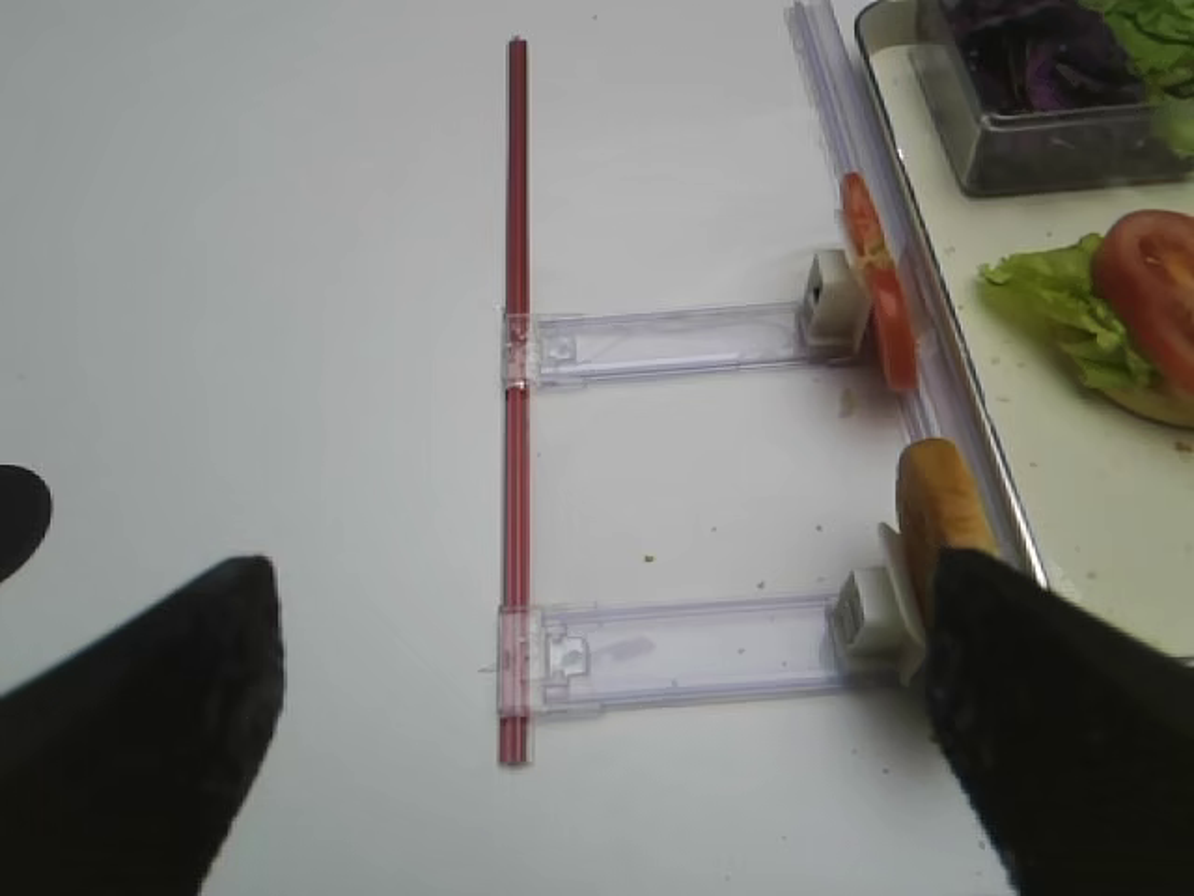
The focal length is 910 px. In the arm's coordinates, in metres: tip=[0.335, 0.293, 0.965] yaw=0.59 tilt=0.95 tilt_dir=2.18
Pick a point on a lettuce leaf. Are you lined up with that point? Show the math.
Lettuce leaf: pixel (1041, 290)
Going straight down, the gripper lands at: (616, 845)
Error right in the image ~ 0.182 m
Error up in the image ~ 0.204 m
Image right, in the arm's axes = (cos(yaw), sin(yaw)) = (cos(0.59), sin(0.59)) = (0.831, 0.556)
Image up, in the arm's axes = (-sin(yaw), cos(yaw)) = (-0.556, 0.831)
Move = error right * image right + error up * image up = 0.182 * (0.831, 0.556) + 0.204 * (-0.556, 0.831) = (0.038, 0.271) m
New position = tip + move = (0.335, 0.293) + (0.038, 0.271) = (0.373, 0.564) m
Distance to move = sqrt(0.038**2 + 0.271**2) = 0.274 m
Lined up (within 0.02 m)? 0.274 >= 0.02, so no
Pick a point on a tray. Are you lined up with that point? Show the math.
Tray: pixel (1101, 476)
Going straight down, the gripper lands at: (616, 845)
Error right in the image ~ 0.192 m
Error up in the image ~ 0.127 m
Image right, in the arm's axes = (cos(yaw), sin(yaw)) = (cos(0.59), sin(0.59)) = (0.831, 0.556)
Image up, in the arm's axes = (-sin(yaw), cos(yaw)) = (-0.556, 0.831)
Move = error right * image right + error up * image up = 0.192 * (0.831, 0.556) + 0.127 * (-0.556, 0.831) = (0.089, 0.212) m
New position = tip + move = (0.335, 0.293) + (0.089, 0.212) = (0.424, 0.505) m
Distance to move = sqrt(0.089**2 + 0.212**2) = 0.230 m
Lined up (within 0.02 m)? 0.230 >= 0.02, so no
